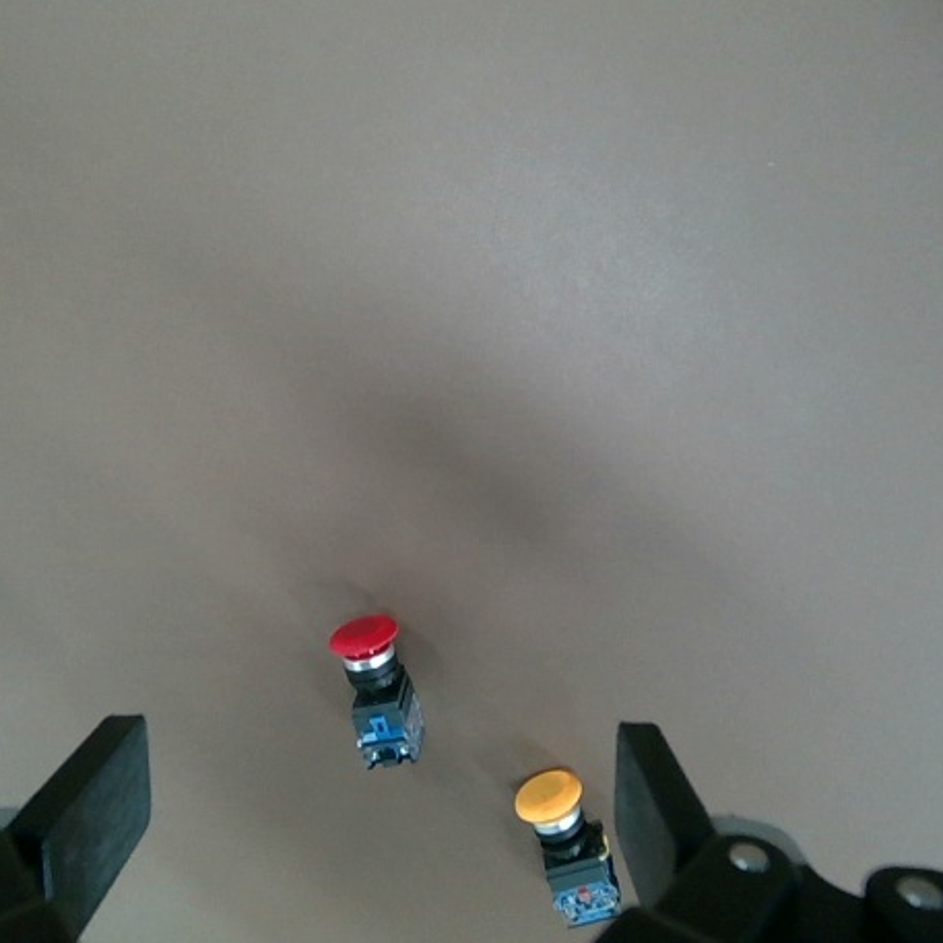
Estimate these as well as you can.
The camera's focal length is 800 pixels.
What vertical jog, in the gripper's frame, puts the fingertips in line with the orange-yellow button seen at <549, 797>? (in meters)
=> 0.162 meters down
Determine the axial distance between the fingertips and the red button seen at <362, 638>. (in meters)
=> approx. 0.260 meters
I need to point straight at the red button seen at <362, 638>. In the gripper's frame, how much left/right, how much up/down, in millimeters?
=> 30 millimeters to the left / 72 millimeters down
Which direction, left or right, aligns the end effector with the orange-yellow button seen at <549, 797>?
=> right
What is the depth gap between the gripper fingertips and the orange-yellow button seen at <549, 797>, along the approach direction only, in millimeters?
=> approx. 256 millimeters
